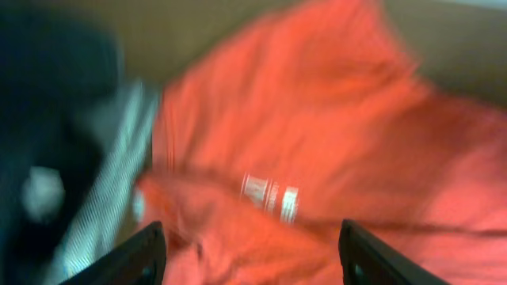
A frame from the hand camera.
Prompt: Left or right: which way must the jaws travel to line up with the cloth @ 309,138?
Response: right

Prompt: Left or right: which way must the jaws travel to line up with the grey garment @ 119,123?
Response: left

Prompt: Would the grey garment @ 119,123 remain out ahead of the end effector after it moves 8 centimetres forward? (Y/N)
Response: Y.

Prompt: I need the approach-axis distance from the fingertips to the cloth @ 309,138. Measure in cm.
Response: Still 21.9 centimetres.

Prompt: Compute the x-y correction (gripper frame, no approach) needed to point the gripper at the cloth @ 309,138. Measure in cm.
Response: You'd move 6.8 centimetres right and 6.4 centimetres down.

